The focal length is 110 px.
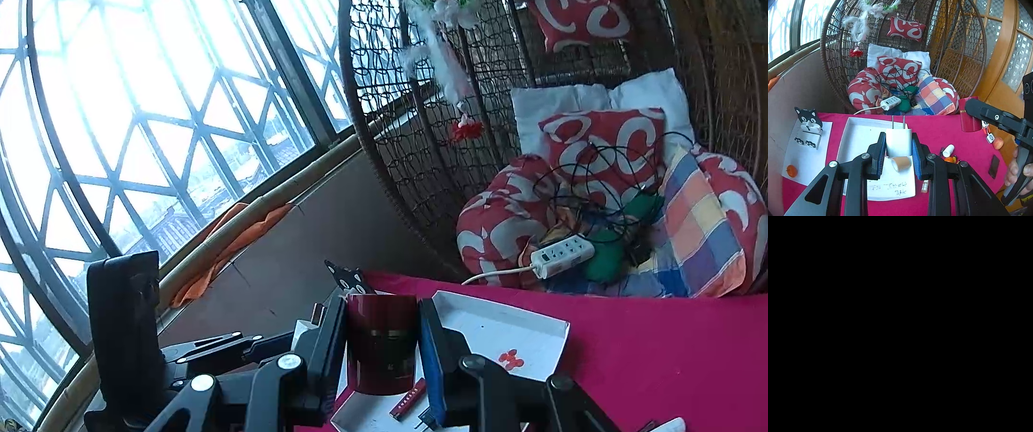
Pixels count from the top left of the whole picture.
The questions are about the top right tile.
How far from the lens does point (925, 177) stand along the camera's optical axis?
0.061 meters

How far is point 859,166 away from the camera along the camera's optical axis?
6.2cm

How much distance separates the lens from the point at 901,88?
2.702 feet

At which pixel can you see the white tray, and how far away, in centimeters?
(857, 135), 39.1 centimeters

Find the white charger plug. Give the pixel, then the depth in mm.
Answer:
(898, 141), 97 mm

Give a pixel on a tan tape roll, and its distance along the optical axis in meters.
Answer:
(901,164), 0.311 meters

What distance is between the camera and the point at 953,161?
0.385 meters

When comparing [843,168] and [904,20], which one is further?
[904,20]

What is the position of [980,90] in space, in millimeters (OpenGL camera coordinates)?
(613, 139, -651)

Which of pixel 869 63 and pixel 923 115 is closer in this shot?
pixel 923 115

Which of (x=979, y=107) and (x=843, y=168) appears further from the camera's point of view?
(x=979, y=107)

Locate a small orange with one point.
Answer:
(792, 170)

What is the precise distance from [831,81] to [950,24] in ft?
3.448

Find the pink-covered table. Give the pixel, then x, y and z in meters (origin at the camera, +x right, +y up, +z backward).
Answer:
(934, 125), at (0.177, -0.089, -0.539)

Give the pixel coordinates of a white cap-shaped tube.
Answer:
(948, 150)

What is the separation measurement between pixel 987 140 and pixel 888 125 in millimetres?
650

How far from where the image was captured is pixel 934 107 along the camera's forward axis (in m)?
0.646

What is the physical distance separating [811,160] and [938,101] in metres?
0.712

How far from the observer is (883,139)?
0.098m

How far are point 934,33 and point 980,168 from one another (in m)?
1.414

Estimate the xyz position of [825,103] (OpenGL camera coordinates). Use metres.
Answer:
(-0.516, 0.034, -0.620)

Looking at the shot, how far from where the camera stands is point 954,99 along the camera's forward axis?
0.592 m

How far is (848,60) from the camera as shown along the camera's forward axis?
0.578 metres
